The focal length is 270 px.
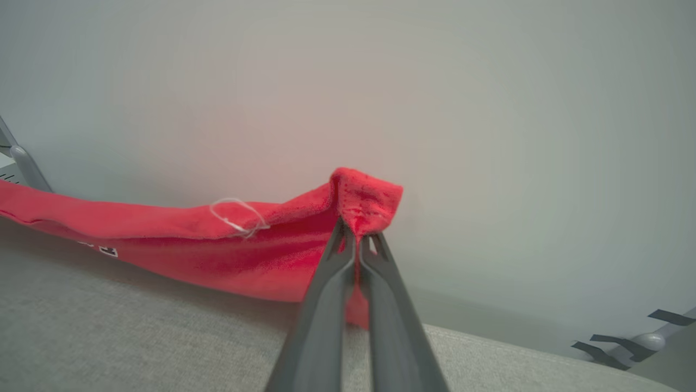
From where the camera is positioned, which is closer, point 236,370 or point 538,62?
point 236,370

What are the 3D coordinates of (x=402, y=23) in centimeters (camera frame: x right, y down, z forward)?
(4.9, -15.2, 23.3)

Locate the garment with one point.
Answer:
(217, 245)

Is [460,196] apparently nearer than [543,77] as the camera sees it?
No

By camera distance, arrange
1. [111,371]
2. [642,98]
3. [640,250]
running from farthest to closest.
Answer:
[640,250]
[642,98]
[111,371]

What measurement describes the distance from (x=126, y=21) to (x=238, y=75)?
139 millimetres

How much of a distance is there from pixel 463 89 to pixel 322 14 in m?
0.146

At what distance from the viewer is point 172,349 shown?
17.7cm

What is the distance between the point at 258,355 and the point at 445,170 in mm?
243

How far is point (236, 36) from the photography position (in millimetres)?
267

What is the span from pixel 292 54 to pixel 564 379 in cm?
39.2

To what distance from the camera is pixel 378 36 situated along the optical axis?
0.791 ft

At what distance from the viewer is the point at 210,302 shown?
216 millimetres

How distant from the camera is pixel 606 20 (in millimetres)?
201

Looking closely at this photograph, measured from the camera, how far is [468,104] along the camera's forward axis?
0.816 feet

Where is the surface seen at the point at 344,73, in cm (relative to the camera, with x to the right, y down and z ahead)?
(-0.2, -11.9, 25.9)

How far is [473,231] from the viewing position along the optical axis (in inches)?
12.89

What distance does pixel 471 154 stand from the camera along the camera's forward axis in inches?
10.80
